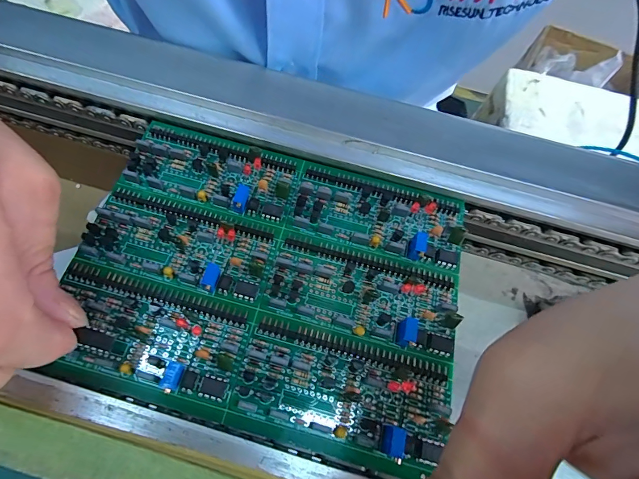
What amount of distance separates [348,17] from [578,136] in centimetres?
52.8

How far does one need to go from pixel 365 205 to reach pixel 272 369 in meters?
0.09

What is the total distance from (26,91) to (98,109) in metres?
0.04

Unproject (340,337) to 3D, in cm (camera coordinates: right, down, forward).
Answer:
(0.8, 4.1, 14.4)

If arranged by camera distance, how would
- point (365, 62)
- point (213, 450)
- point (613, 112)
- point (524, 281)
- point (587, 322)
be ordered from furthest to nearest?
1. point (613, 112)
2. point (524, 281)
3. point (365, 62)
4. point (213, 450)
5. point (587, 322)

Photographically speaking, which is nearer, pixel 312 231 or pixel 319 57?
pixel 312 231

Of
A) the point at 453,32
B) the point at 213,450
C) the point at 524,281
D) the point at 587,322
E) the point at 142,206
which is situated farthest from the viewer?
the point at 524,281

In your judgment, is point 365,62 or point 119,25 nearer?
point 365,62

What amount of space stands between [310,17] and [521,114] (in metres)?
0.52

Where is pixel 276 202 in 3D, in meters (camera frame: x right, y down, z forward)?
(-0.022, -0.018, 0.169)

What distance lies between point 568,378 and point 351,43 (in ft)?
0.58

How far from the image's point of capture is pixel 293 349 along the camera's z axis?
13.8 cm

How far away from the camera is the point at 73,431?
101 mm

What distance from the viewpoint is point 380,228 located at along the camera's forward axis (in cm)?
17.0

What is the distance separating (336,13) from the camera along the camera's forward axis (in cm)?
17.8

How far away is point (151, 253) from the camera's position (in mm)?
147

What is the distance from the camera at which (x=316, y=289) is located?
5.99 inches

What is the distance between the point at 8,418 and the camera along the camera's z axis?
10.1 cm

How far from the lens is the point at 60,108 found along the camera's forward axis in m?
0.18

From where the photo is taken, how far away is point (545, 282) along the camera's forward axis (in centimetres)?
29.7

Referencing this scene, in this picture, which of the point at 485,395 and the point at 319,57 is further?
the point at 319,57

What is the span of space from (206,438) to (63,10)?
0.76 m

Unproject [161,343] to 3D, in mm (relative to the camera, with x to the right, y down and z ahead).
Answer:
(-63, 42, 132)
